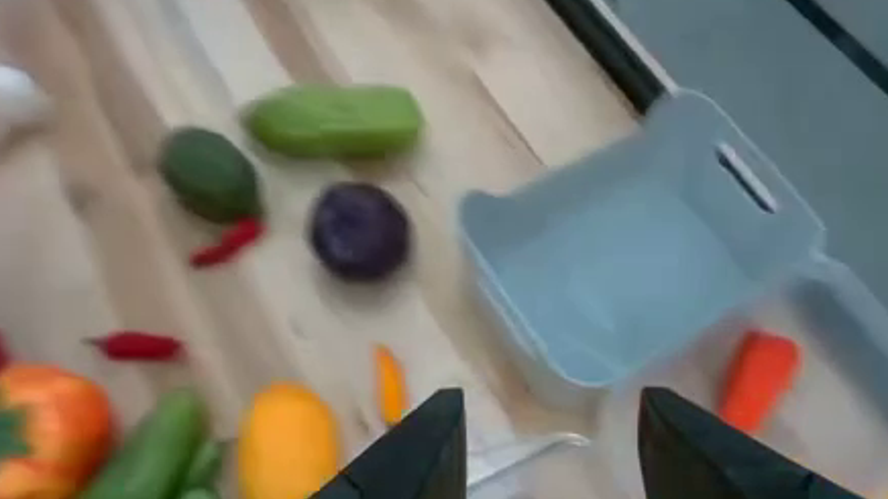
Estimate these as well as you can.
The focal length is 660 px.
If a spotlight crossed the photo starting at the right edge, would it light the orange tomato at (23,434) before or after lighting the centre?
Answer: after
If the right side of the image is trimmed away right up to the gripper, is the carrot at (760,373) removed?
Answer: yes
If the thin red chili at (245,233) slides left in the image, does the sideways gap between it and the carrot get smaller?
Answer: no
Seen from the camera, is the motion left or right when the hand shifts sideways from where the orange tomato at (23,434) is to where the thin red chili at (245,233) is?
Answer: right
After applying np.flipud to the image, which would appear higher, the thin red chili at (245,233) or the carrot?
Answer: the carrot
